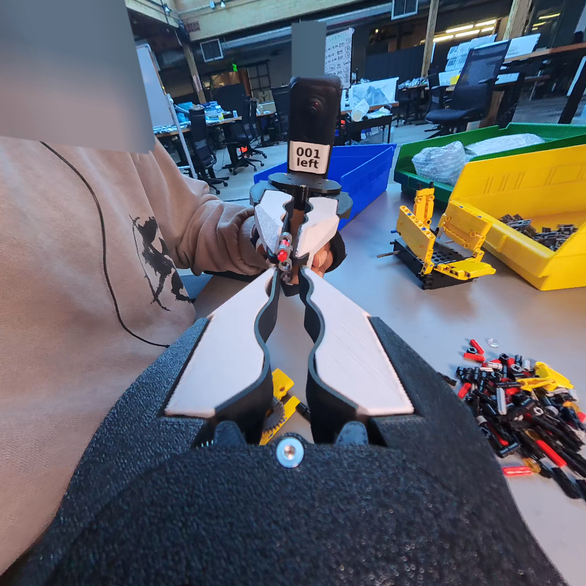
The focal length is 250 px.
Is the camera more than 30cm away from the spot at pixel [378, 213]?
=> Yes
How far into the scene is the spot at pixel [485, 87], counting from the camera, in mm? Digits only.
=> 2630
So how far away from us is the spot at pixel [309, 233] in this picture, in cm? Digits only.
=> 15.8
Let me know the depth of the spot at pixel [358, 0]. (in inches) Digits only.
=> 196.7
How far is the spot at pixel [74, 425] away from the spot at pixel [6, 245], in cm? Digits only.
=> 12.2
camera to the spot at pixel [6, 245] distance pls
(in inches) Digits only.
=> 6.0
